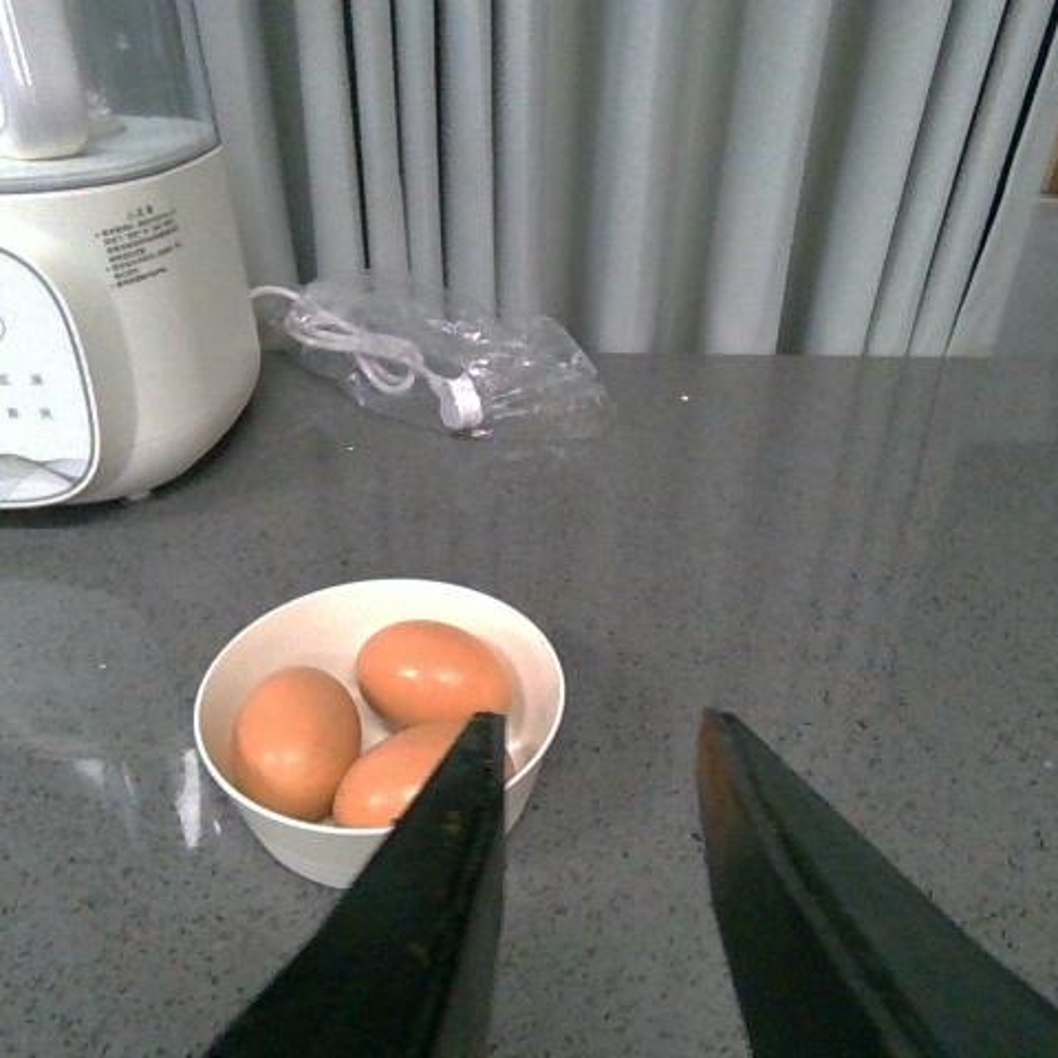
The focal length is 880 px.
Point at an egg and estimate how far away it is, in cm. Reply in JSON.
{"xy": [419, 671], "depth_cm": 30.8}
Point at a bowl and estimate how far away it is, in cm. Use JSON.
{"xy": [322, 627], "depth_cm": 32.7}
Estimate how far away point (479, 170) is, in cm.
60.9
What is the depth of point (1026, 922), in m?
0.27
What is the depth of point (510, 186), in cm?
61.7
